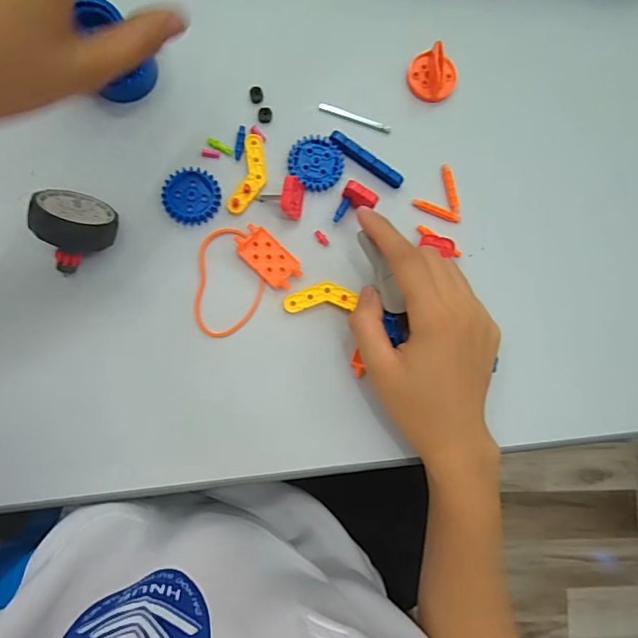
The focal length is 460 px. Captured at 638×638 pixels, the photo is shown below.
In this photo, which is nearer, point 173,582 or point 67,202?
point 173,582

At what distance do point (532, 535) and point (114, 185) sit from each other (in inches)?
38.11

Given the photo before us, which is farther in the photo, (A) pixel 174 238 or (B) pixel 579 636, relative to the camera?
(B) pixel 579 636

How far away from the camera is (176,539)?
11.03 inches

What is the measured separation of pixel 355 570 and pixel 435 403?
0.225 metres

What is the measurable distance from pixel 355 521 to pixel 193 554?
0.512 meters

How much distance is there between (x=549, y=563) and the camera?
94.9cm

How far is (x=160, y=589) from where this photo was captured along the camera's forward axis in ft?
0.674

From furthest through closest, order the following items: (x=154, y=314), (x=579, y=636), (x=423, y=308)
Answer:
(x=579, y=636) → (x=154, y=314) → (x=423, y=308)

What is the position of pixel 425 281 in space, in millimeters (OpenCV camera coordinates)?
(63, -22, 270)

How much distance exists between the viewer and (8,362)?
0.311 m

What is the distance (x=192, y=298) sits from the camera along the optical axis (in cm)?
31.3

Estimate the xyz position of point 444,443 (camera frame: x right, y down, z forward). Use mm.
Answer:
(76, 75, 276)

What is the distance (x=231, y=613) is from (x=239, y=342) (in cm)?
15.7

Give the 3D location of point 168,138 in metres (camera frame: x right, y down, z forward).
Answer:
(-0.106, -0.127, 0.320)

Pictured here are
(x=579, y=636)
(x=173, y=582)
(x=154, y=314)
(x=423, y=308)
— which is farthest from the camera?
(x=579, y=636)

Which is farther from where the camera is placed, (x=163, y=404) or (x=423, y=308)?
(x=163, y=404)

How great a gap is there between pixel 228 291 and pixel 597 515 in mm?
1076

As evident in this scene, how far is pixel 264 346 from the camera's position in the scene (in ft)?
1.044

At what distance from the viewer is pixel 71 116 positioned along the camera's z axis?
305mm

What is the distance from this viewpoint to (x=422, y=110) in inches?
13.54

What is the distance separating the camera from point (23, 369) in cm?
31.3

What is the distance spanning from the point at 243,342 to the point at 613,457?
101.8 cm
